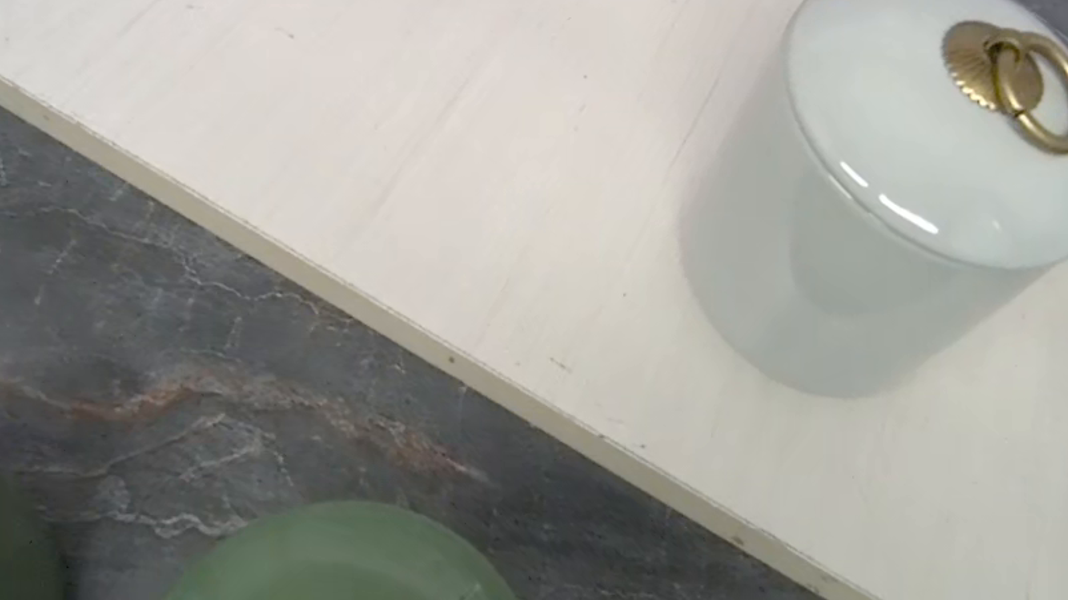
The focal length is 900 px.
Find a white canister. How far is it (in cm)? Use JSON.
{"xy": [908, 176], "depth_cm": 17.2}
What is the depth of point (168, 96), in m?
0.237
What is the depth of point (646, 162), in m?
0.261
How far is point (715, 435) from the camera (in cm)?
22.5
